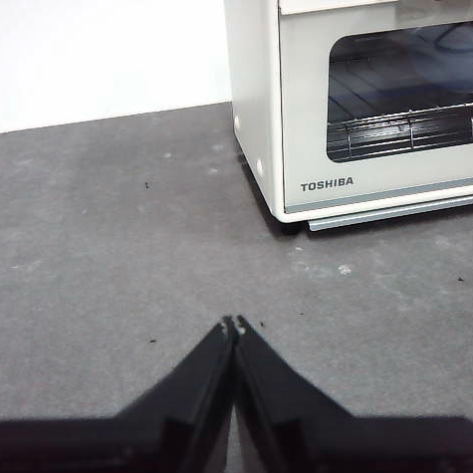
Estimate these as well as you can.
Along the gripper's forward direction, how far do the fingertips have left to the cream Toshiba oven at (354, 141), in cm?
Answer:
~23.2 centimetres.
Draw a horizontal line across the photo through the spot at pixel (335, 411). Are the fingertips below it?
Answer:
No.
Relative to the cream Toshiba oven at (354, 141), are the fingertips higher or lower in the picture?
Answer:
Lower.
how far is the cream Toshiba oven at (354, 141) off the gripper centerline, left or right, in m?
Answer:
Right by 0.089 metres.
